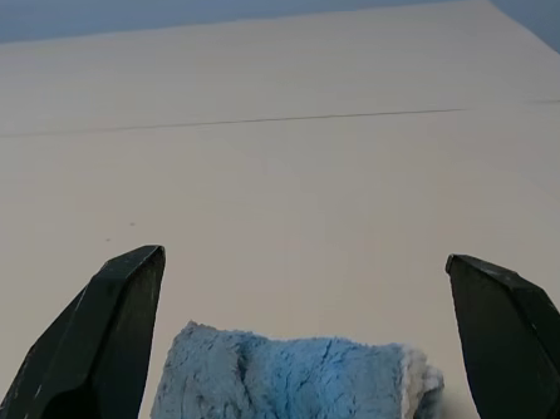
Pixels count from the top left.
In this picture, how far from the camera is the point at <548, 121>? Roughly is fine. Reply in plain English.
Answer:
The camera sees the point at <548, 121> at a depth of 40 cm.
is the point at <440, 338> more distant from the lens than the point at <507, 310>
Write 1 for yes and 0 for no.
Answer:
1
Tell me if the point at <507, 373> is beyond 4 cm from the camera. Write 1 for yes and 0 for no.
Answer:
1
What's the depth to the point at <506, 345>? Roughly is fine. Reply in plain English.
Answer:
The depth of the point at <506, 345> is 10 cm.
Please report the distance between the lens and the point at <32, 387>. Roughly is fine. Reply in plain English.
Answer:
Measured from the camera, the point at <32, 387> is 7 cm away.
